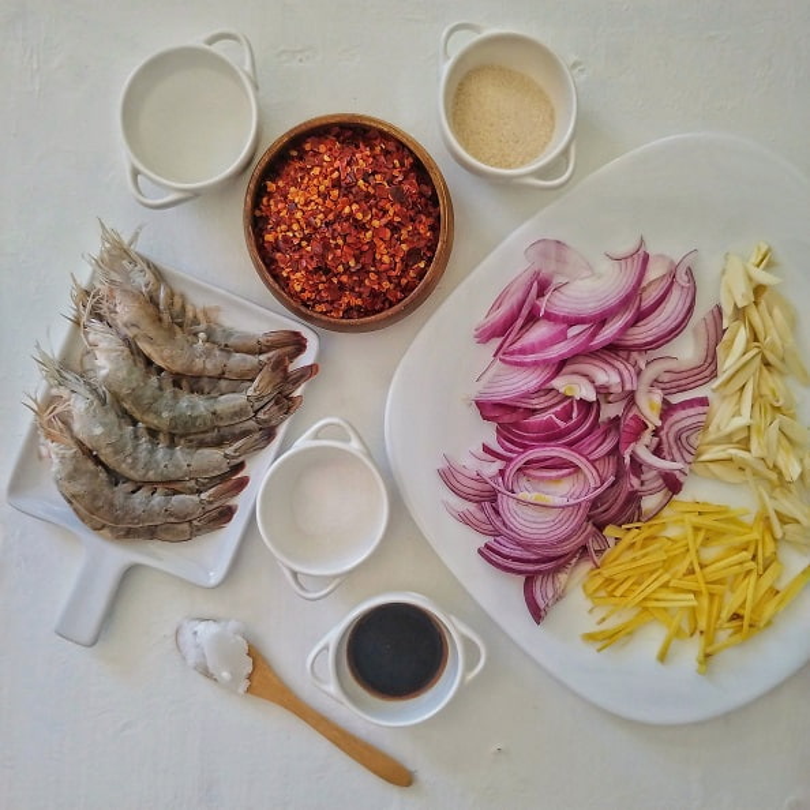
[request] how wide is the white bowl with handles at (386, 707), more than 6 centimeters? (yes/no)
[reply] Yes
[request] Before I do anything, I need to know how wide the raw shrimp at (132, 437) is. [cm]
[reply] 3.0
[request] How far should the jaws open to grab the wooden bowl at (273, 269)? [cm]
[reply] 11.8
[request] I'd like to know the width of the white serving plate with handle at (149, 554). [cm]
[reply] 13.7
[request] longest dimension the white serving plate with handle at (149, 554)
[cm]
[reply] 22.0
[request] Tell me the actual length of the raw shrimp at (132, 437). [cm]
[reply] 12.3
